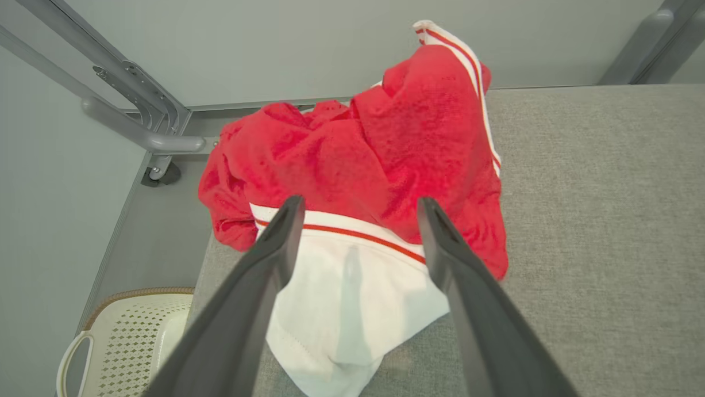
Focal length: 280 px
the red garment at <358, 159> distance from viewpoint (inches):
5.8
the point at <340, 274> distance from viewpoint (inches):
6.7
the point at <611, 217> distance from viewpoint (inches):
6.5
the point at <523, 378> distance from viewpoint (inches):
2.1
